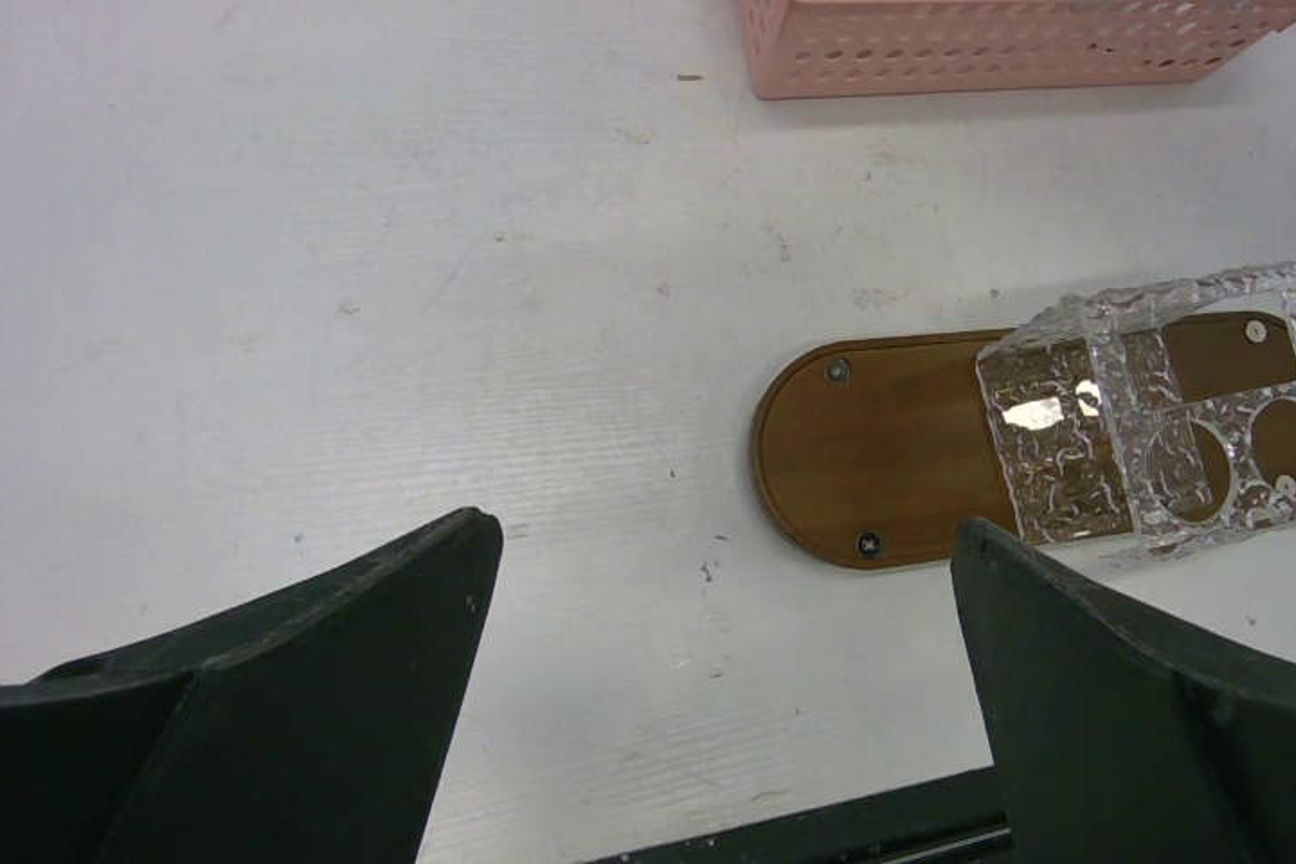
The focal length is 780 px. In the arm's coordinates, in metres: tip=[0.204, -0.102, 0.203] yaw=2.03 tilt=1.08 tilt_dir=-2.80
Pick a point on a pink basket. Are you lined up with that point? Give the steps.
Pink basket: at (828, 45)
Where the gripper would land if lowered straight down: (646, 560)
Offset right in the image ≈ 0.068 m
Offset up in the image ≈ 0.223 m
Image right, in the arm's axes = (cos(yaw), sin(yaw)) = (cos(2.03), sin(2.03)) = (-0.443, 0.896)
Image up, in the arm's axes = (-sin(yaw), cos(yaw)) = (-0.896, -0.443)
Move = offset right × image right + offset up × image up = 0.068 × (-0.443, 0.896) + 0.223 × (-0.896, -0.443) = (-0.230, -0.038) m
Target = tip + move = (0.204, -0.102) + (-0.230, -0.038) = (-0.026, -0.140) m
Distance to move = √((-0.230)² + (-0.038)²) = 0.233 m
Lined up (within 0.02 m)? 0.233 ≥ 0.02, so no
